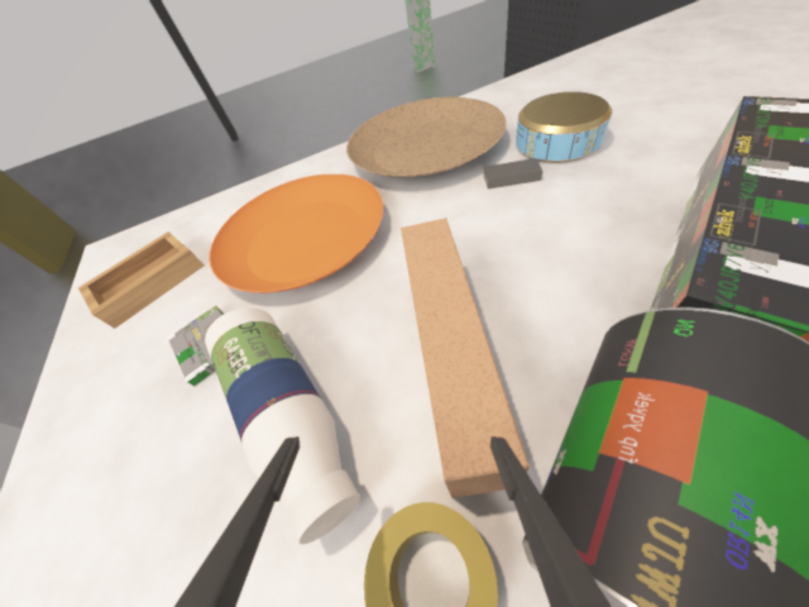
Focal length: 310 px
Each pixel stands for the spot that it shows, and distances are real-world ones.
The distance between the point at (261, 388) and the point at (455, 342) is 0.103 m.
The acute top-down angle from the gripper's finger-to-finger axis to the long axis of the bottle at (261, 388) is 53°.
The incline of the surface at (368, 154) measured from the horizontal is 25°.
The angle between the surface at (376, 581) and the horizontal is 0°.
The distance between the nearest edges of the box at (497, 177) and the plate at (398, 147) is 0.011 m.
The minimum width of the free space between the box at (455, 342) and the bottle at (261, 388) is 0.041 m.
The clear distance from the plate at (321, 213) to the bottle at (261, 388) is 0.026 m.
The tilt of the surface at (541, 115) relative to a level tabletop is 0°.
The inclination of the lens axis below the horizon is 51°.
